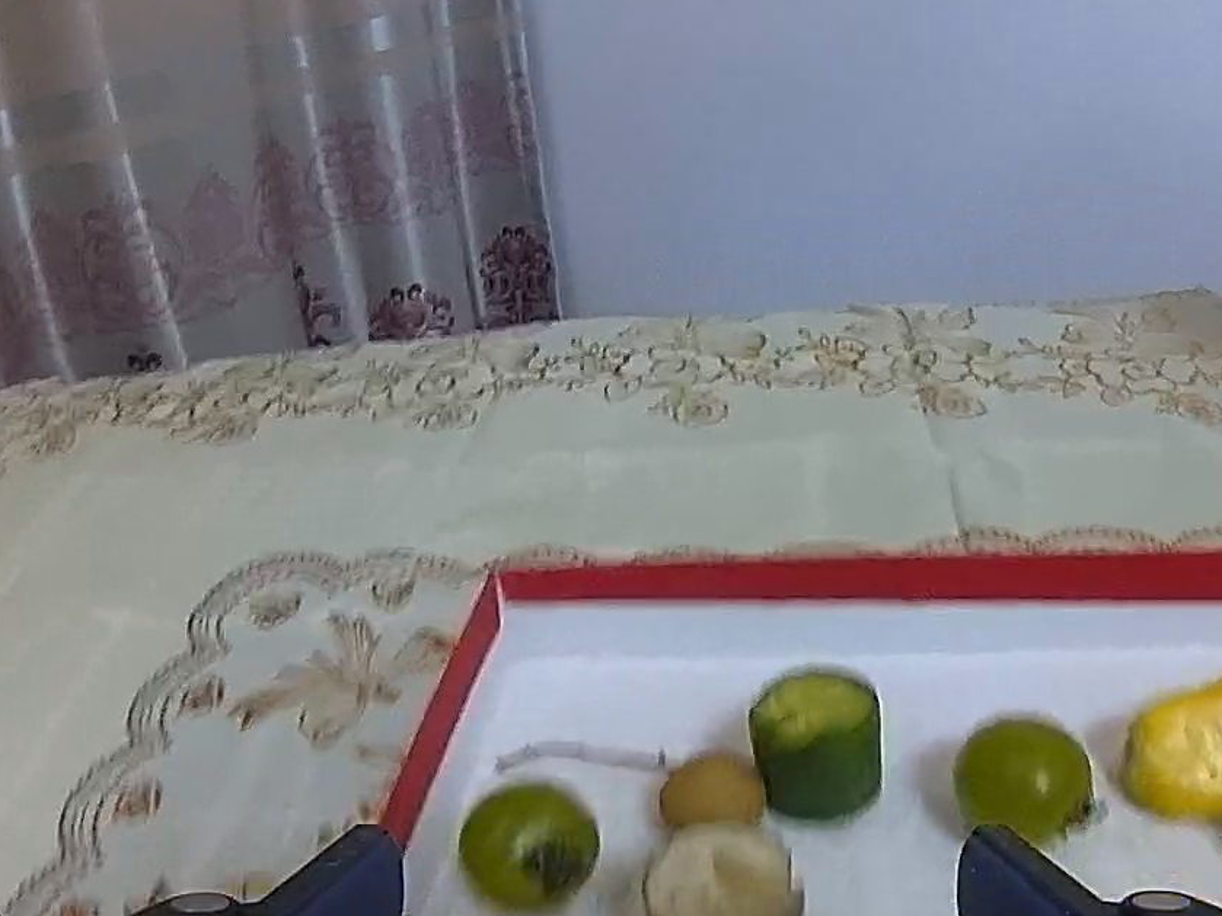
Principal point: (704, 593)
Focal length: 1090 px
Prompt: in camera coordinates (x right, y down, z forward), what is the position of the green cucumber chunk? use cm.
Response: (3.3, 4.1, 26.5)

